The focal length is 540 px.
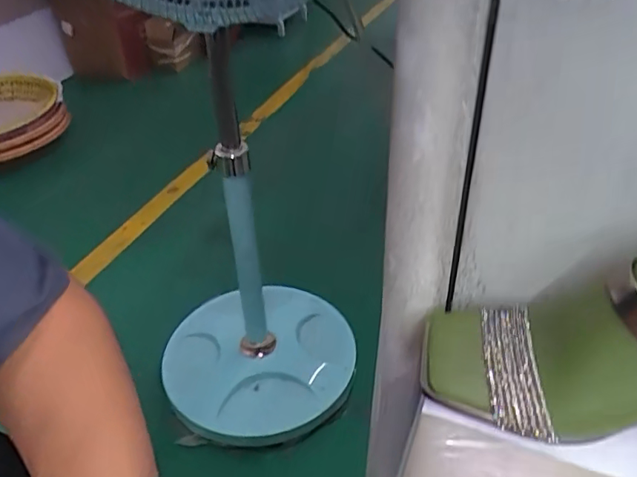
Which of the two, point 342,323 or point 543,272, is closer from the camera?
point 543,272

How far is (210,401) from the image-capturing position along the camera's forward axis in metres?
1.281

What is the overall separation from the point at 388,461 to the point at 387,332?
0.430ft

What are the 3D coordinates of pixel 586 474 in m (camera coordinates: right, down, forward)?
(0.158, 0.139, 0.316)

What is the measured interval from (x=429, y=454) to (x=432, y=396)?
0.036 metres

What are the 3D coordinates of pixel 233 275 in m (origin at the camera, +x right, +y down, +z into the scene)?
(-0.205, 0.088, 1.286)

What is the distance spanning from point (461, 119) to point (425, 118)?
2.1 cm

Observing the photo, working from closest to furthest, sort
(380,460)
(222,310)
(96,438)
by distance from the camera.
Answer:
(96,438) → (380,460) → (222,310)

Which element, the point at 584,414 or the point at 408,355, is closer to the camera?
the point at 584,414

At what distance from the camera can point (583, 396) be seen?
0.311m

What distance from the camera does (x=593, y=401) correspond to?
31.0 cm

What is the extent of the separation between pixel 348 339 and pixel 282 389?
20.9 centimetres

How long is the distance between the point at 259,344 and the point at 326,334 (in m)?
0.172

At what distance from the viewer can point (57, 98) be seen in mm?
2546

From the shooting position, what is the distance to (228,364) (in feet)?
4.257

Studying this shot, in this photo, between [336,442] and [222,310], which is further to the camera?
[222,310]

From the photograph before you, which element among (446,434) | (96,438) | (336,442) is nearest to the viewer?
(96,438)

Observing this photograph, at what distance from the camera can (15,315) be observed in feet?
1.057

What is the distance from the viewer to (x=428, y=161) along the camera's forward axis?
0.323m

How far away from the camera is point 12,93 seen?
2.439 metres

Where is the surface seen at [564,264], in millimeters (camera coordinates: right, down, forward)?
(166, 17, 364)

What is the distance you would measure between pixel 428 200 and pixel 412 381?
17.2cm

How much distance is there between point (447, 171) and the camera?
33.1cm
